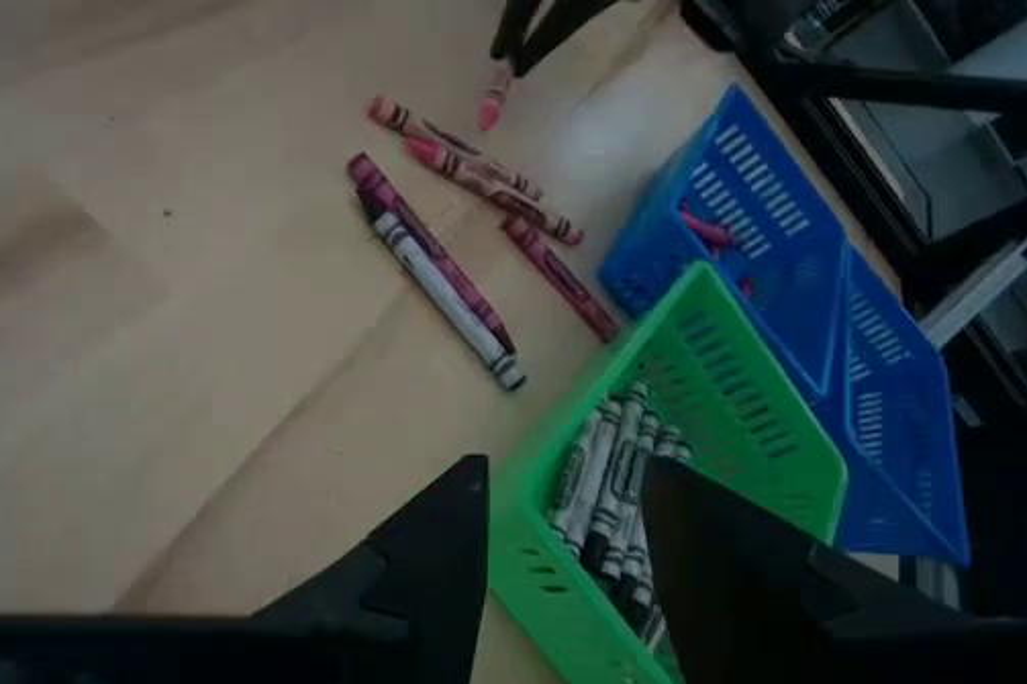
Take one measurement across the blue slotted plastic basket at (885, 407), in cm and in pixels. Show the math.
Physical size ~ 16.8 cm
Edge pixels: (863, 258), (901, 554)
Size in the image = sqrt((901 - 863)**2 + (554 - 258)**2) = 298 px
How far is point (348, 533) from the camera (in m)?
0.192
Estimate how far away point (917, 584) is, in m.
0.405
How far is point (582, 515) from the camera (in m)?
0.238
